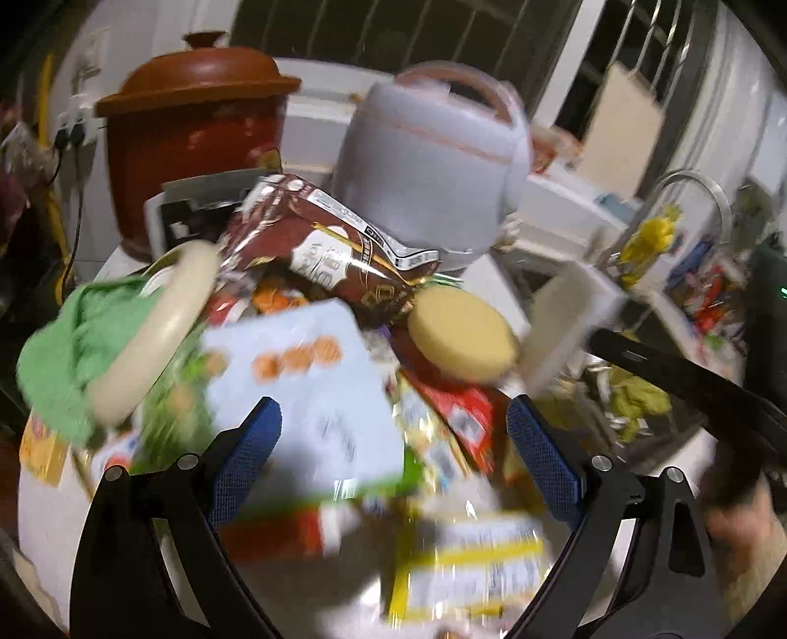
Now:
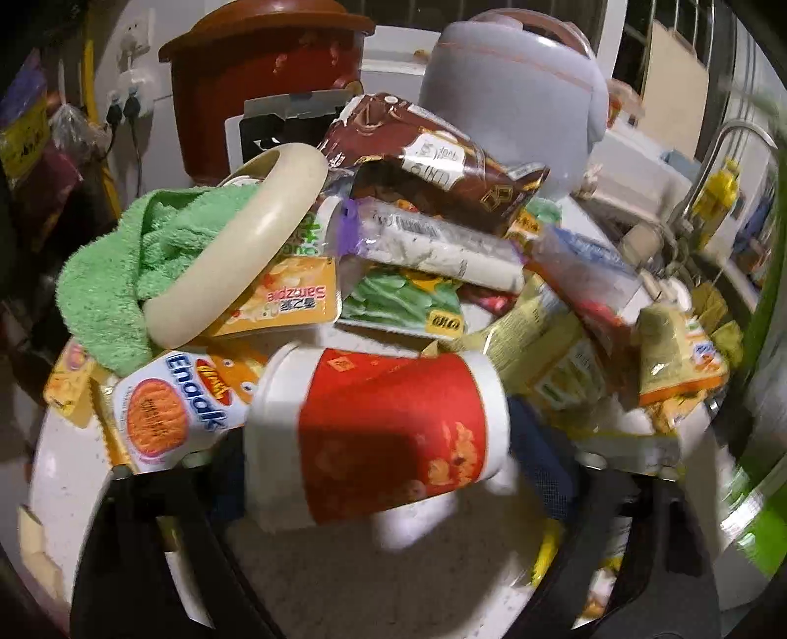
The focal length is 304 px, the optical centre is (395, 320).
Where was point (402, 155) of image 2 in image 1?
[291, 256]
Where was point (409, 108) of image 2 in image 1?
[310, 197]
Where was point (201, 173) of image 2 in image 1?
[131, 237]
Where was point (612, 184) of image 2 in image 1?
[536, 232]
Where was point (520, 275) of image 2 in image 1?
[391, 373]
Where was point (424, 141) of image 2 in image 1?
[314, 240]
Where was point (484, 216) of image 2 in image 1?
[366, 311]
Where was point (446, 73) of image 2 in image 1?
[359, 145]
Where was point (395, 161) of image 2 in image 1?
[285, 262]
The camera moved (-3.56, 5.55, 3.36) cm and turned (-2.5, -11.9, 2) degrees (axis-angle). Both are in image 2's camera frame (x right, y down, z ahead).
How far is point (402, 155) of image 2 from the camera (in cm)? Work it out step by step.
Match in image 1: (291, 256)
Lens distortion: too large to triangulate
Depth ≈ 17.7 cm
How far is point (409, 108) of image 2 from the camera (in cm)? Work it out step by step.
Match in image 1: (310, 197)
Lens distortion: too large to triangulate
Depth ≈ 18.6 cm
